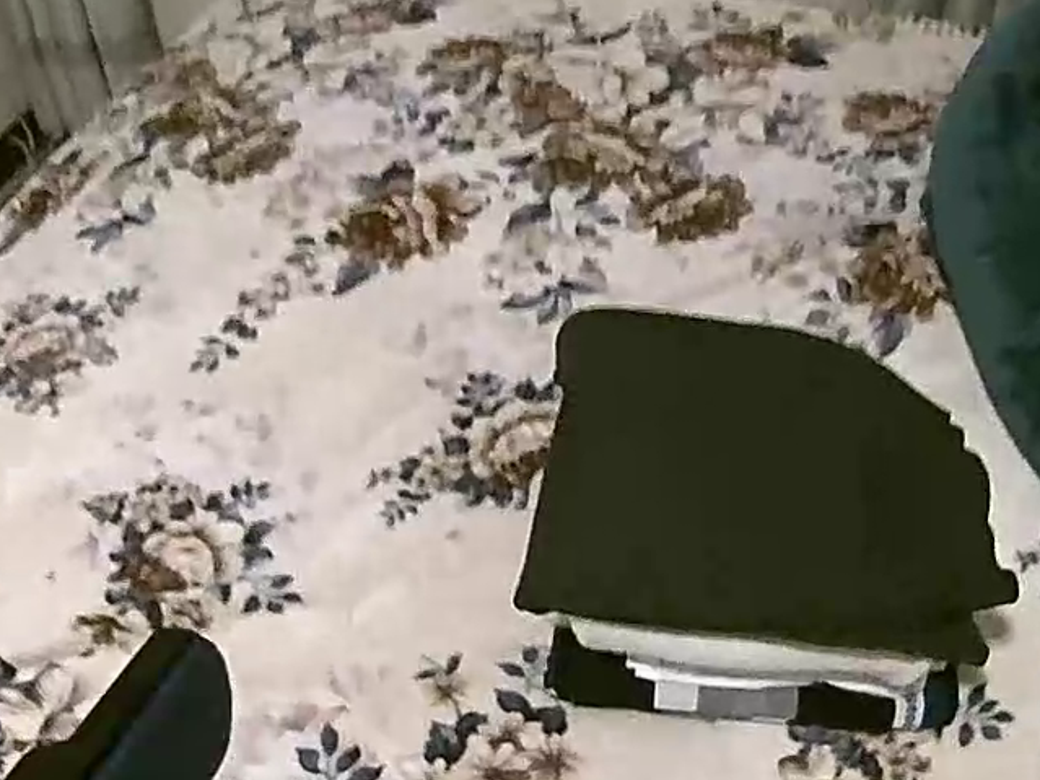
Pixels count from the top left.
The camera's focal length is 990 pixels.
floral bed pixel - column 332, row 471
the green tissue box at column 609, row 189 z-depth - Green tissue box not found
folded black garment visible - Yes
